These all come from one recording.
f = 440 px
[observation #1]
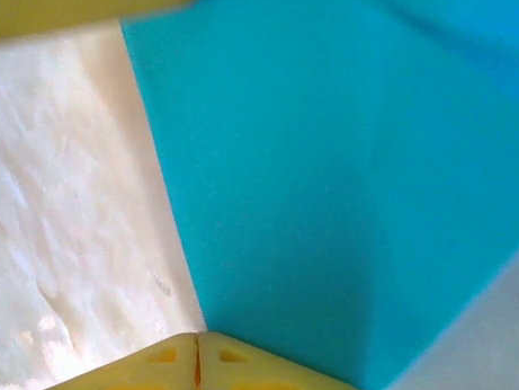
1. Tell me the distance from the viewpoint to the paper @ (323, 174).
Maybe 68 millimeters.
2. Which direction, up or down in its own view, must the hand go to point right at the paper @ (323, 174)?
It's up.
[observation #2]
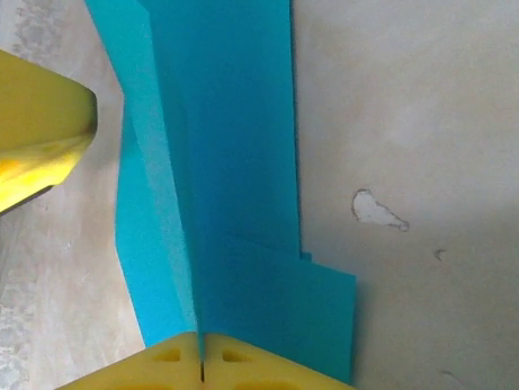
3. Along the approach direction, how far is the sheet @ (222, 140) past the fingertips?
Close to 39 millimeters.
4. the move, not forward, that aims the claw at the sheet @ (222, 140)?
Just 5 millimeters right and 34 millimeters up.
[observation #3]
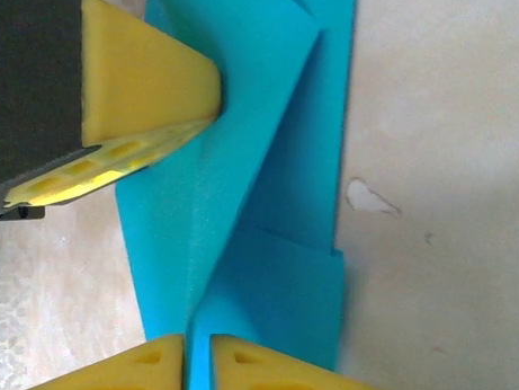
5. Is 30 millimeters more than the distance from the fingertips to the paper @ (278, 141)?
No
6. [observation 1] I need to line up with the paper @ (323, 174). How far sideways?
Approximately 18 millimeters right.
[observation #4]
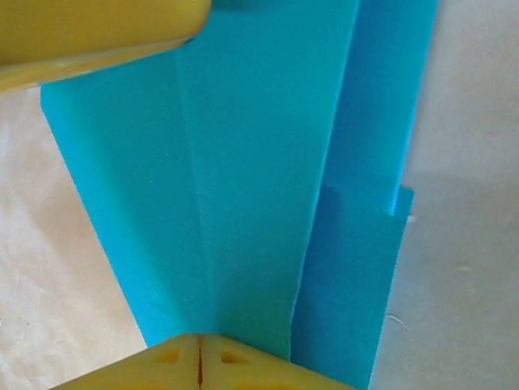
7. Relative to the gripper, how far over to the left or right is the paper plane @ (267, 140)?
Close to 13 millimeters right.
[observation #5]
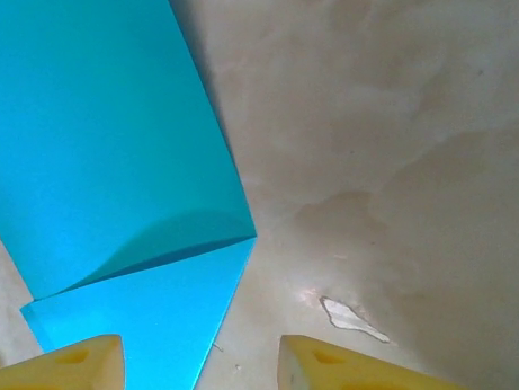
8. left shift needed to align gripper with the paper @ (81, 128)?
Yes
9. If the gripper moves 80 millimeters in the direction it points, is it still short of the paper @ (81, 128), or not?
No
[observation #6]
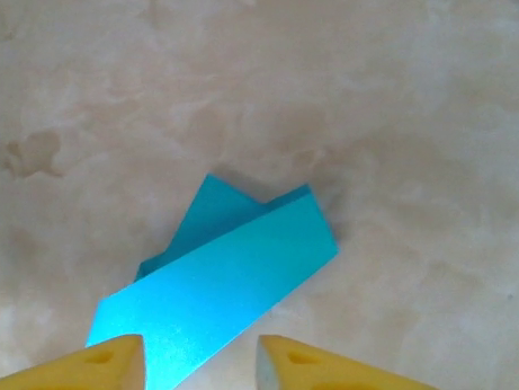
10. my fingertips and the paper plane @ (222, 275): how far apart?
It's 84 millimeters.
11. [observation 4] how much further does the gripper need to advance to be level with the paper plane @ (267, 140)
About 14 millimeters.
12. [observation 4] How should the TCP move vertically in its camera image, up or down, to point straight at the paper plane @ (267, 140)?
Move the hand up.
